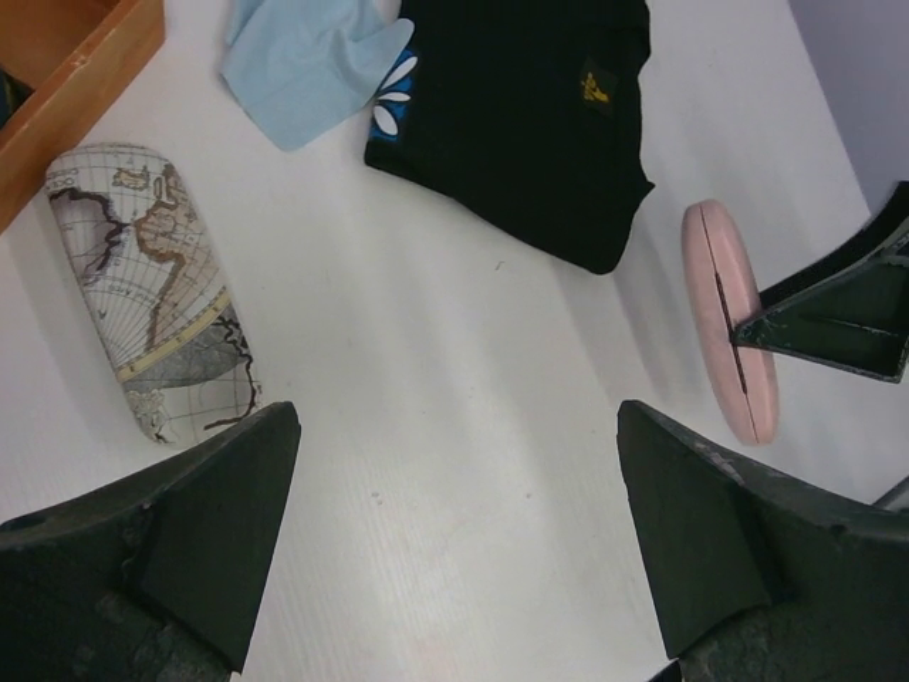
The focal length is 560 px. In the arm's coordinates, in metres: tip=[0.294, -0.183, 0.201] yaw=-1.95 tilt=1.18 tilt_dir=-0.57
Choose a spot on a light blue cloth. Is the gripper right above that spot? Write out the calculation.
Light blue cloth: pixel (307, 63)
Going straight down, the gripper lands at: (321, 451)
Error right in the image ≈ -0.027 m
Error up in the image ≈ 0.246 m
Image right, in the arm's axes = (cos(yaw), sin(yaw)) = (cos(-1.95), sin(-1.95)) = (-0.370, -0.929)
Image up, in the arm's axes = (-sin(yaw), cos(yaw)) = (0.929, -0.370)
Move = error right * image right + error up * image up = -0.027 * (-0.370, -0.929) + 0.246 * (0.929, -0.370) = (0.239, -0.066) m
New position = tip + move = (0.294, -0.183) + (0.239, -0.066) = (0.533, -0.249) m
Distance to move = sqrt(0.239^2 + (-0.066)^2) = 0.248 m
Lined up (within 0.02 m)? 0.248 >= 0.02, so no
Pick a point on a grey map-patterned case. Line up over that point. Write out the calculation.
Grey map-patterned case: pixel (144, 263)
Going straight down, the gripper lands at: (321, 451)
Error right in the image ≈ -0.096 m
Error up in the image ≈ 0.082 m
Image right, in the arm's axes = (cos(yaw), sin(yaw)) = (cos(-1.95), sin(-1.95)) = (-0.370, -0.929)
Image up, in the arm's axes = (-sin(yaw), cos(yaw)) = (0.929, -0.370)
Move = error right * image right + error up * image up = -0.096 * (-0.370, -0.929) + 0.082 * (0.929, -0.370) = (0.112, 0.059) m
New position = tip + move = (0.294, -0.183) + (0.112, 0.059) = (0.406, -0.124) m
Distance to move = sqrt(0.112^2 + 0.059^2) = 0.127 m
Lined up to begin with (within 0.02 m)? 0.127 >= 0.02, so no
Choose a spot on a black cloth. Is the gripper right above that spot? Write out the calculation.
Black cloth: pixel (519, 121)
Going straight down, the gripper lands at: (321, 451)
Error right in the image ≈ 0.121 m
Error up in the image ≈ 0.233 m
Image right, in the arm's axes = (cos(yaw), sin(yaw)) = (cos(-1.95), sin(-1.95)) = (-0.370, -0.929)
Image up, in the arm's axes = (-sin(yaw), cos(yaw)) = (0.929, -0.370)
Move = error right * image right + error up * image up = 0.121 * (-0.370, -0.929) + 0.233 * (0.929, -0.370) = (0.172, -0.199) m
New position = tip + move = (0.294, -0.183) + (0.172, -0.199) = (0.466, -0.382) m
Distance to move = sqrt(0.172^2 + (-0.199)^2) = 0.263 m
Lined up (within 0.02 m)? 0.263 >= 0.02, so no
